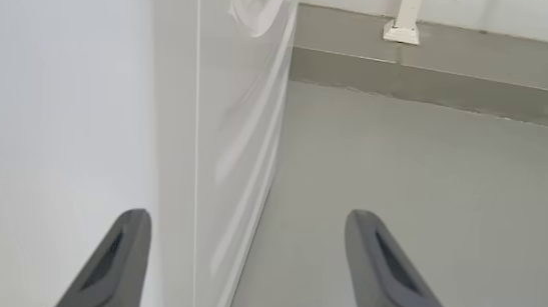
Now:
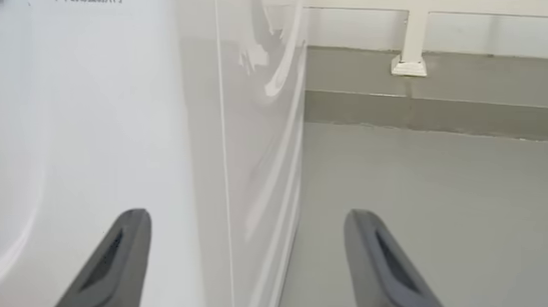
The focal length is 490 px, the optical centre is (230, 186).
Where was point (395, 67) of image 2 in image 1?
[387, 32]
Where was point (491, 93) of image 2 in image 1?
[481, 68]
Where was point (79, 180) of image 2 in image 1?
[19, 86]
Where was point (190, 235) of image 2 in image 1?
[149, 164]
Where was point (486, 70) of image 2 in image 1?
[479, 45]
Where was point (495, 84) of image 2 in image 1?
[486, 60]
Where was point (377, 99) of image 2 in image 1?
[365, 63]
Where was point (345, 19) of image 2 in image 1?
out of view
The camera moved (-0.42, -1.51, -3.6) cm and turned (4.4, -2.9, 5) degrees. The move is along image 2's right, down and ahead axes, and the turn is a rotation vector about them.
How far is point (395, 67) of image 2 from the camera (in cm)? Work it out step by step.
Same point in image 1: (387, 32)
Lens distortion: small
Without the rotation = (387, 32) rotated by (-4.4, 2.9, -5) degrees = (399, 56)
Disparity in y = 56 − 67 = -11 px
Pixels from centre = 56 − 186 = -130 px
Depth = (focal length × move down − pixels from centre × move ahead) / disparity = (490 × (-1.51) − (-130) × (-3.6)) / (-11) = (-739.9 − 468) / (-11) = -1207.9 / (-11) = 109.8 cm
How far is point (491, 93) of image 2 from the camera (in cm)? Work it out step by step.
Same point in image 1: (481, 68)
Lens distortion: small
Without the rotation = (481, 68) rotated by (-4.4, 2.9, -5) degrees = (499, 82)
Disparity in y = 82 − 93 = -11 px
Pixels from centre = 82 − 186 = -104 px
Depth = (focal length × move down − pixels from centre × move ahead) / disparity = (490 × (-1.51) − (-104) × (-3.6)) / (-11) = (-739.9 − 374.4) / (-11) = -1114.3 / (-11) = 101.3 cm
